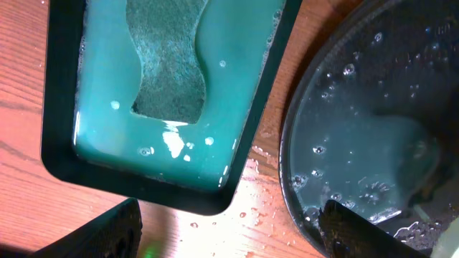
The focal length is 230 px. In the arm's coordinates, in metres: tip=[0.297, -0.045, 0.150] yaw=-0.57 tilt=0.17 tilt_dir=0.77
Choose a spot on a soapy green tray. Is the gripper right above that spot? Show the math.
Soapy green tray: at (123, 183)
Spot straight below the gripper: (224, 118)
Offset right in the picture ≈ -0.111 m
Offset up in the picture ≈ -0.070 m
Picture right, in the arm's axes = (cos(yaw), sin(yaw)) = (cos(-0.57), sin(-0.57)) = (0.842, -0.540)
Picture up, in the arm's axes = (-sin(yaw), cos(yaw)) = (0.540, 0.842)
Move = offset right * picture right + offset up * picture up = -0.111 * (0.842, -0.540) + (-0.070) * (0.540, 0.842) = (-0.131, 0.001) m
New position = tip + move = (0.297, -0.045) + (-0.131, 0.001) = (0.166, -0.044) m
Distance to move = sqrt((-0.131)^2 + 0.001^2) = 0.131 m
Lined up (within 0.02 m)? 0.131 >= 0.02, so no
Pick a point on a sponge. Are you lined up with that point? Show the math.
Sponge: at (163, 21)
Spot straight below the gripper: (224, 118)
Offset right in the picture ≈ -0.057 m
Offset up in the picture ≈ 0.095 m
Picture right, in the arm's axes = (cos(yaw), sin(yaw)) = (cos(-0.57), sin(-0.57)) = (0.842, -0.540)
Picture up, in the arm's axes = (-sin(yaw), cos(yaw)) = (0.540, 0.842)
Move = offset right * picture right + offset up * picture up = -0.057 * (0.842, -0.540) + 0.095 * (0.540, 0.842) = (0.003, 0.111) m
New position = tip + move = (0.297, -0.045) + (0.003, 0.111) = (0.300, 0.066) m
Distance to move = sqrt(0.003^2 + 0.111^2) = 0.111 m
Lined up (within 0.02 m)? 0.111 >= 0.02, so no
